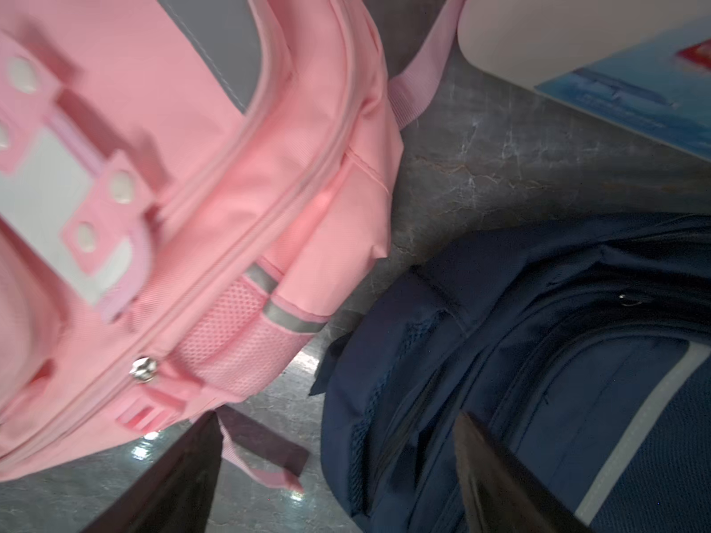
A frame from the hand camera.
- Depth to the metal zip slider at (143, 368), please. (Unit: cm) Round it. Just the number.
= 14
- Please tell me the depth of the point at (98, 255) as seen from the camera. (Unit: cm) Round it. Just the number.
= 12
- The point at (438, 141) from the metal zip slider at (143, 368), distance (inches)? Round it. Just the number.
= 8
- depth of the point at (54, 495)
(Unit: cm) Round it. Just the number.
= 27
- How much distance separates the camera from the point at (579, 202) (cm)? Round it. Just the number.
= 19
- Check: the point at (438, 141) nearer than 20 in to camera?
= Yes
